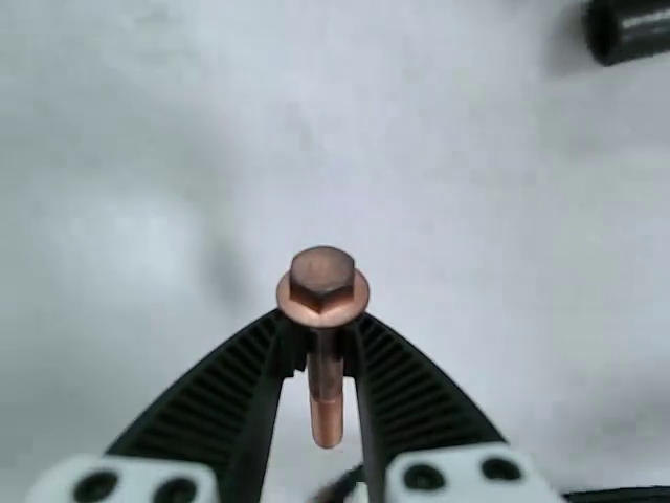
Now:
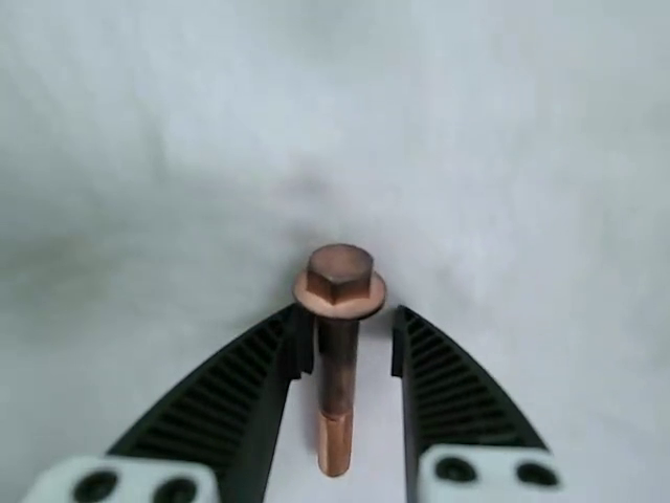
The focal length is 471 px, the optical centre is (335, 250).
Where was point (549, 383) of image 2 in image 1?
[378, 223]
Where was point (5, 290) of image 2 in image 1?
out of view
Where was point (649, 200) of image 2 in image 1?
[450, 62]
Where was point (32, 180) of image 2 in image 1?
out of view
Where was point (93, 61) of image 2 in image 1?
out of view
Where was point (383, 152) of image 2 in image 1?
out of view
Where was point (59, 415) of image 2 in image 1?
out of view
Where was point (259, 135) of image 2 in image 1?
out of view
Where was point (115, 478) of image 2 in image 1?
on the gripper
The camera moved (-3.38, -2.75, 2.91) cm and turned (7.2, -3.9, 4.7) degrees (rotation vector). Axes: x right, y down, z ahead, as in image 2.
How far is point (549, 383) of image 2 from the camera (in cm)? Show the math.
Match in image 1: (378, 223)
Lens distortion: small
Without the rotation = (378, 223) rotated by (-7.2, 3.9, -4.7) degrees = (411, 277)
Disparity in x = 411 - 549 = -138 px
Pixels from centre = 411 - 335 = 76 px
Depth = (focal length * move right - pixels from centre * move ahead) / disparity = (471 * (-3.38) - 76 * 2.91) / (-138) = (-1591.98 - 221.16) / (-138) = -1813.14 / (-138) = 13.1 cm
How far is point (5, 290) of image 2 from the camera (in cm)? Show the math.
Match in image 1: out of view, so can't triangulate
Estimated depth: about 11.8 cm
